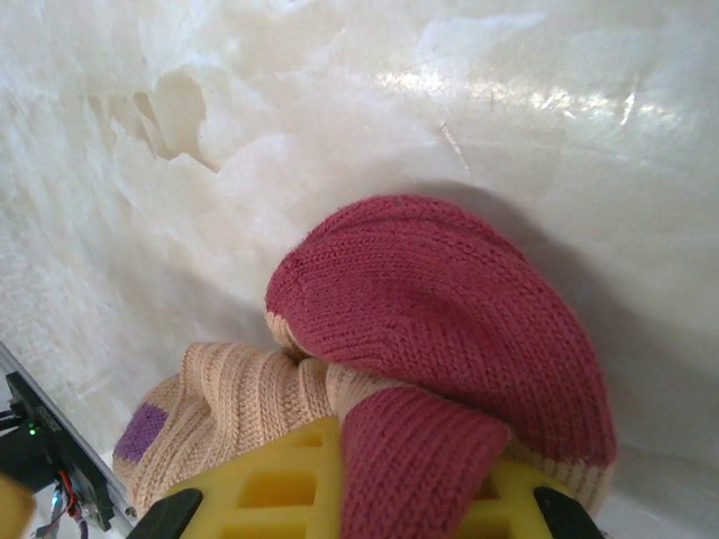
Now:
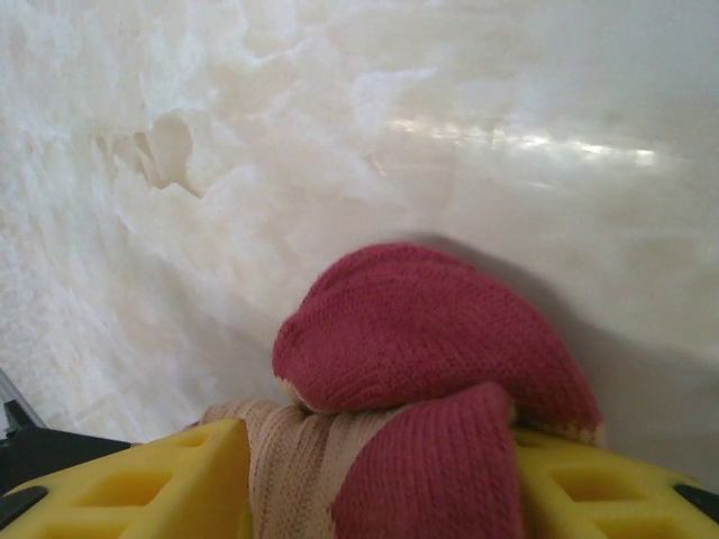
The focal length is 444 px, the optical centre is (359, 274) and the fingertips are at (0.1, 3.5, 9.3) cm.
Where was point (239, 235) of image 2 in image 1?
[265, 216]
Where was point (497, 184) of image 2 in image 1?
[619, 169]
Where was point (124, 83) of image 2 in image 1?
[119, 33]
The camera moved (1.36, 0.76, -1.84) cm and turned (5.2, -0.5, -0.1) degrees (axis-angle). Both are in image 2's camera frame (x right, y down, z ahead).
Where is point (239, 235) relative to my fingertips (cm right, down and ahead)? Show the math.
Match in image 1: (265, 216)
Lens distortion: small
Without the rotation = (265, 216) rotated by (-5.2, 0.5, 0.1) degrees = (270, 257)
Disparity in x = 270 - 239 = 31 px
Pixels from centre = 270 - 359 = -89 px
Depth = (focal length · move right - pixels from centre · move ahead) / disparity = (444 · 1.36 - (-89) · (-1.84)) / 31 = (603.84 - 163.76) / 31 = 440.08 / 31 = 14.2 cm
Right of the camera = (x - centre x) · depth / focal length = (239 - 359) · 14.2 / 444 = -3.8 cm
Down from the camera = (y - centre y) · depth / focal length = (235 - 274) · 14.2 / 444 = -1.2 cm
From the fingertips = (right, down, depth) - fingertips = (-3.8, -1.2, 14.2) - (0.1, 3.5, 9.3) = (-3.9, -4.7, 4.9) cm
Is that point where the fingertips would close? no
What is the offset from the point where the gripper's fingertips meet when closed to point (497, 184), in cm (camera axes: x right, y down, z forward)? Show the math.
Match in image 1: (619, 169)
Lens distortion: small
Without the rotation = (619, 169) rotated by (-5.2, 0.5, 0.1) degrees = (620, 211)
Disparity in x = 620 - 497 = 123 px
Pixels from centre = 620 - 359 = 261 px
Depth = (focal length · move right - pixels from centre · move ahead) / disparity = (444 · 1.36 - 261 · (-1.84)) / 123 = (603.84 - (-480.24)) / 123 = 1084.08 / 123 = 8.8 cm
Right of the camera = (x - centre x) · depth / focal length = (497 - 359) · 8.8 / 444 = 2.7 cm
Down from the camera = (y - centre y) · depth / focal length = (184 - 274) · 8.8 / 444 = -1.8 cm
From the fingertips = (right, down, depth) - fingertips = (2.7, -1.8, 8.8) - (0.1, 3.5, 9.3) = (2.6, -5.3, -0.5) cm
Is that point where the fingertips would close? no
